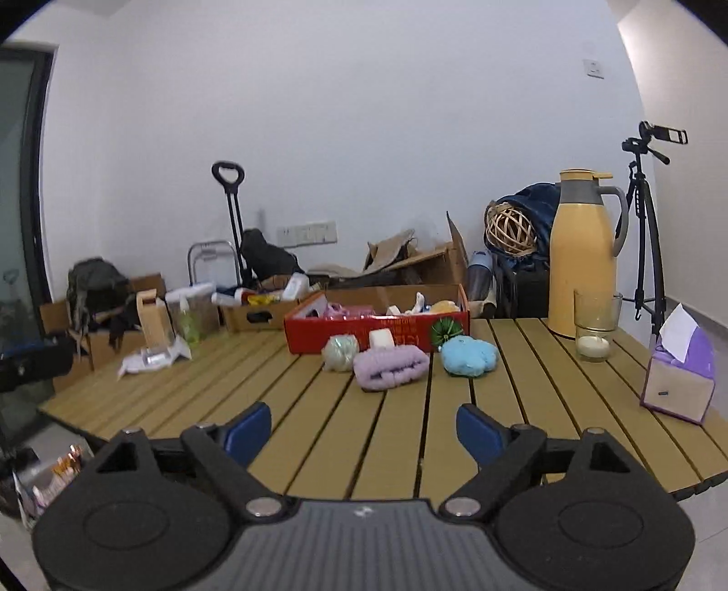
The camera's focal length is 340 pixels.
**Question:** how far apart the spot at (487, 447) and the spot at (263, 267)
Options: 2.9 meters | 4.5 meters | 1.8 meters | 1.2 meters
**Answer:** 1.2 meters

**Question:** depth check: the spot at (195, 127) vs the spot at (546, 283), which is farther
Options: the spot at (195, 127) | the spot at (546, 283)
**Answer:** the spot at (195, 127)

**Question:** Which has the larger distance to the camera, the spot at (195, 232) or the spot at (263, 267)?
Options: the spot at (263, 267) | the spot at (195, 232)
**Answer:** the spot at (195, 232)

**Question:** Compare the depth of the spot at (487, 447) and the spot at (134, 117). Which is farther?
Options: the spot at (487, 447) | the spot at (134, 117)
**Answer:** the spot at (134, 117)

